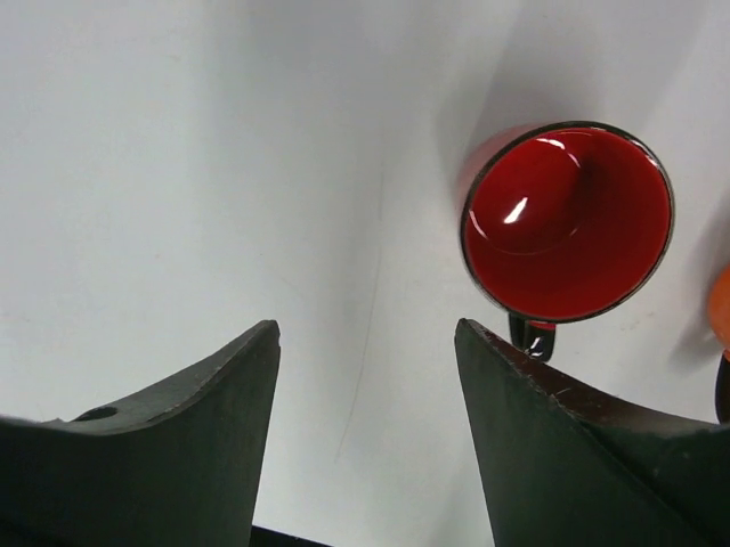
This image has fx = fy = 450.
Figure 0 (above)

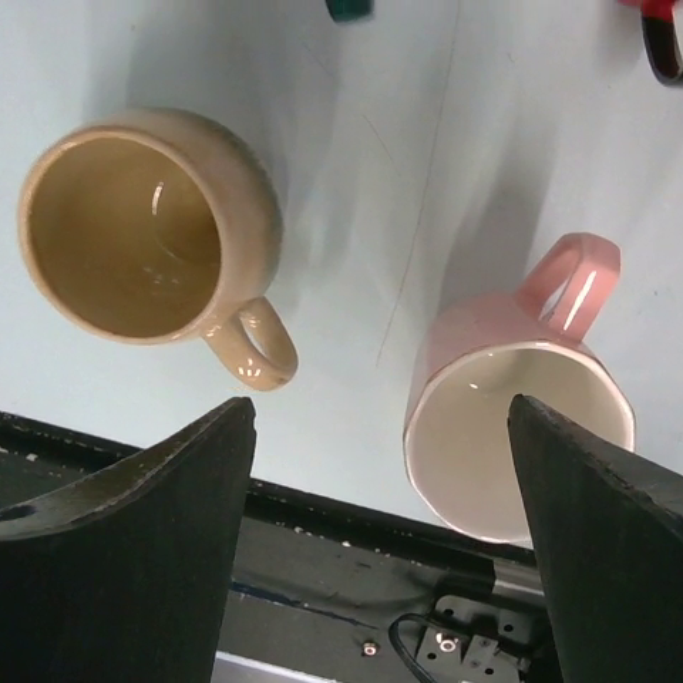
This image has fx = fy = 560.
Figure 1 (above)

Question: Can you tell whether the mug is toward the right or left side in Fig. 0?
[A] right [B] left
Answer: A

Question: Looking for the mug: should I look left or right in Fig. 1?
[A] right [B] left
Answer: B

